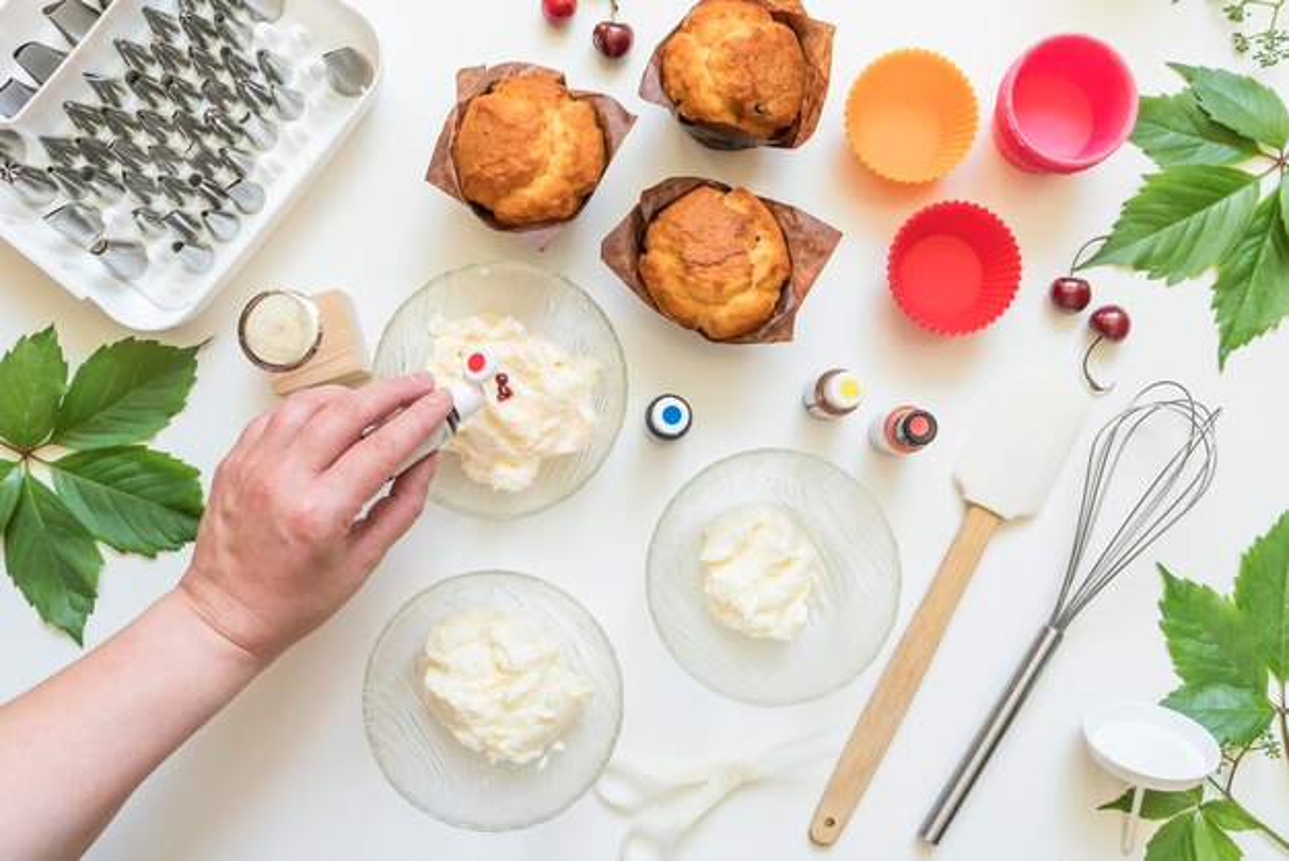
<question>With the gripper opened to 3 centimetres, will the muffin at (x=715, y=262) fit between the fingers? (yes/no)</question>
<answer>no</answer>
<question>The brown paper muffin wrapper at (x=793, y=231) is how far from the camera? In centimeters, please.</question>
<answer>67.3 centimetres</answer>
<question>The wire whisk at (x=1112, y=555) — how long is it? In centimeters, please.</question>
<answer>26.9 centimetres</answer>
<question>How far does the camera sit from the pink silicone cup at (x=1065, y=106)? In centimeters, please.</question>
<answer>72.4 centimetres</answer>
